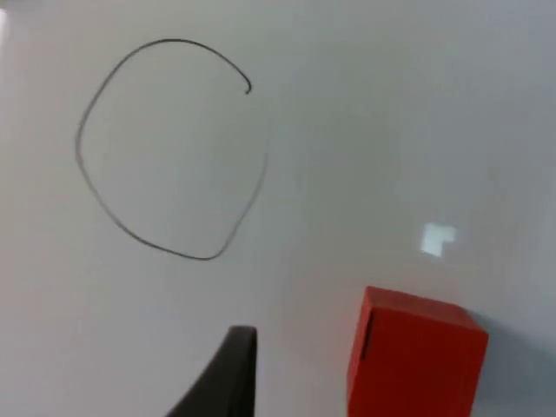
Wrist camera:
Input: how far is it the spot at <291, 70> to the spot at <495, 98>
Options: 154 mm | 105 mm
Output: 105 mm
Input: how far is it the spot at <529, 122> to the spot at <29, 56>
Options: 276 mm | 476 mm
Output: 276 mm
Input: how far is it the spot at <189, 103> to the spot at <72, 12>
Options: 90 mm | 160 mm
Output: 90 mm
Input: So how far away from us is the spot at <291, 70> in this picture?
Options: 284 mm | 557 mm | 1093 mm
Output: 284 mm
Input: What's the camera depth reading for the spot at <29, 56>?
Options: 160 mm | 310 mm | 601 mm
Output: 310 mm
